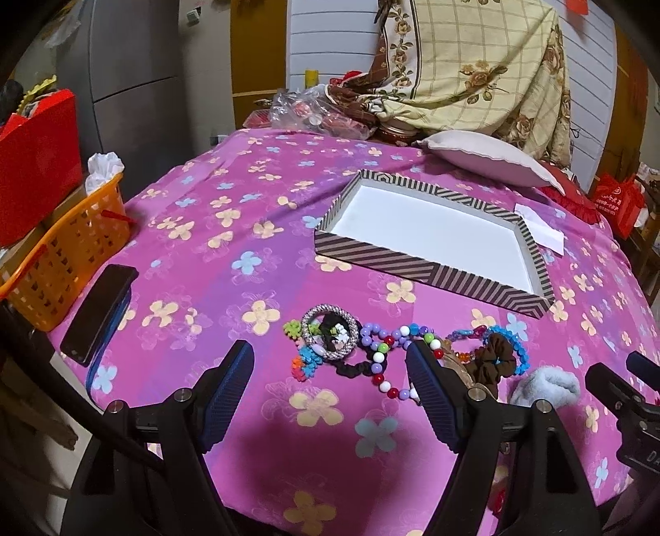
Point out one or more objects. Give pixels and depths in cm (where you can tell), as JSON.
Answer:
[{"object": "striped tray", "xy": [429, 266], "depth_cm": 27.1}, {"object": "plastic bag", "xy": [305, 109], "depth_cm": 84.6}, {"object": "rhinestone ring", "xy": [329, 333]}, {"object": "fluffy pale blue band", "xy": [545, 386]}, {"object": "orange basket", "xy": [62, 256]}, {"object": "dark phone", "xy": [99, 313]}]

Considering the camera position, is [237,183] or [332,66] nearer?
[237,183]

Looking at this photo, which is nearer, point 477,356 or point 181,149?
point 477,356

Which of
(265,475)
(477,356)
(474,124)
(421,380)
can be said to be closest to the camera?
(421,380)

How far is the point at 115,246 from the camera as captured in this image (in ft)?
1.022

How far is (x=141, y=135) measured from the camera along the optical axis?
794 millimetres

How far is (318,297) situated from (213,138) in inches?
63.02

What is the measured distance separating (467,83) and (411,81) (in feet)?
0.789

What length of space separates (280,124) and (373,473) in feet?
3.097

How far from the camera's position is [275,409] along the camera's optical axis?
0.617 feet

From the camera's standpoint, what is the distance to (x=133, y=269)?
278mm

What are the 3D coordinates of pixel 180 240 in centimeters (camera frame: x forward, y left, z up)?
(32.9, 22.5, 5.4)

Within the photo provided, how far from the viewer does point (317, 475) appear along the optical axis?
150 mm

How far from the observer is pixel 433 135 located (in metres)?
0.623

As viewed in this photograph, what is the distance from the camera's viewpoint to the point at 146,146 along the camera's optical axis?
0.858m

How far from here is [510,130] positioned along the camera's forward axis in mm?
720

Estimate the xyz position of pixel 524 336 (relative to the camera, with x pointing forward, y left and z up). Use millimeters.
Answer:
(239, -239, -73)

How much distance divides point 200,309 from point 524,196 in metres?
0.776
